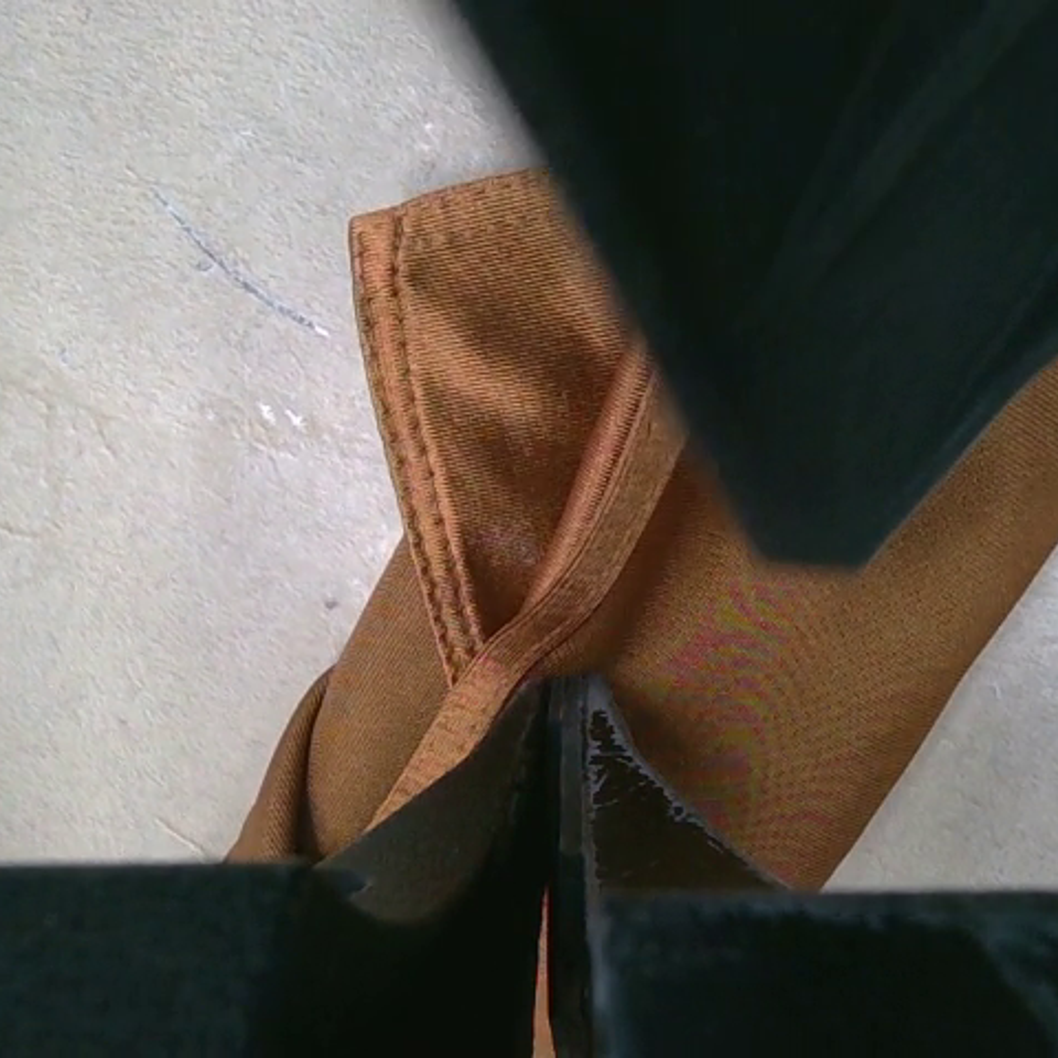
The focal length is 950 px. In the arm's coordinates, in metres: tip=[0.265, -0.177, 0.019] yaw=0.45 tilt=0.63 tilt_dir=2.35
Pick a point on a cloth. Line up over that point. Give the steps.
Cloth: at (571, 567)
Where the gripper would land: (581, 676)
Offset right in the picture ≈ 0.003 m
Offset up in the picture ≈ 0.023 m
Picture right, in the arm's axes = (cos(yaw), sin(yaw)) = (cos(0.45), sin(0.45)) = (0.900, 0.435)
Picture up, in the arm's axes = (-sin(yaw), cos(yaw)) = (-0.435, 0.900)
Move = offset right * picture right + offset up * picture up = 0.003 * (0.900, 0.435) + 0.023 * (-0.435, 0.900) = (-0.007, 0.022) m
New position = tip + move = (0.265, -0.177) + (-0.007, 0.022) = (0.258, -0.155) m
Length of the move = sqrt((-0.007)^2 + 0.022^2) = 0.023 m
Lined up to begin with (within 0.02 m)? 0.023 >= 0.02, so no
